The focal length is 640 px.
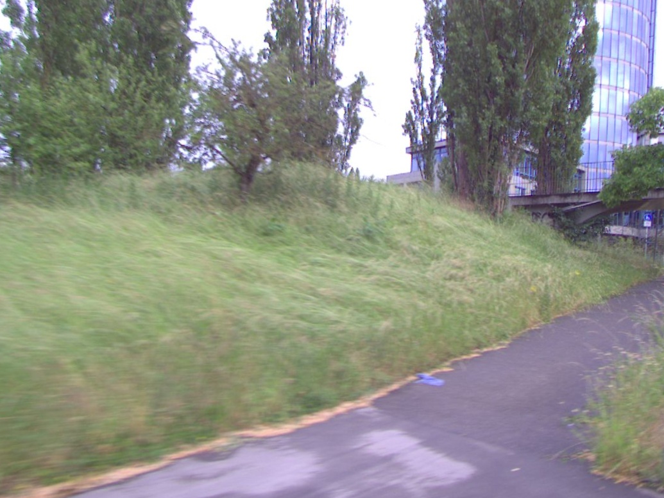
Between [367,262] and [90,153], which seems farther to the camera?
[90,153]

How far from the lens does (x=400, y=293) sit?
31.4 feet

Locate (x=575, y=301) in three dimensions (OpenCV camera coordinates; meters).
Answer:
(5.34, 1.12, 13.83)

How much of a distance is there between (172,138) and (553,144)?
25995 mm

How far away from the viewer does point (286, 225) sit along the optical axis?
11.6 meters

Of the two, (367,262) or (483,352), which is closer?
(483,352)

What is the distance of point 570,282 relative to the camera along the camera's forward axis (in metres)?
14.4

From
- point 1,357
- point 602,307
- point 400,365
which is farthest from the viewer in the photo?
point 602,307

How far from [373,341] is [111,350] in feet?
10.7

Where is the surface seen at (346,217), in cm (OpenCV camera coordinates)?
(32, -64, 1369)

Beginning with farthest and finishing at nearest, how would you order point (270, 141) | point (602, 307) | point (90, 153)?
1. point (90, 153)
2. point (602, 307)
3. point (270, 141)

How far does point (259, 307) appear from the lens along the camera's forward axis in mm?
7543

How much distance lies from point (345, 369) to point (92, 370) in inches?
105

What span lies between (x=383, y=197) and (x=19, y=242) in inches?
393

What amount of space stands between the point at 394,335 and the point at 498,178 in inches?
654

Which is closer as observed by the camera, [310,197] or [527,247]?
[310,197]

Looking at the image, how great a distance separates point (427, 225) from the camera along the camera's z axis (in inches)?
613

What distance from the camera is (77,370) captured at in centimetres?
509

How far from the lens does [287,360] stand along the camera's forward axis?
605 cm

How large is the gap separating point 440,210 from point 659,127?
7429 mm

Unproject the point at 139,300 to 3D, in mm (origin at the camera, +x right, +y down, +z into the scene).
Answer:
(-2130, 555, 7086)

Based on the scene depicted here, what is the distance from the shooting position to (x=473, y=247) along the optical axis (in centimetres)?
1526

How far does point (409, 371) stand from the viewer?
7389 mm
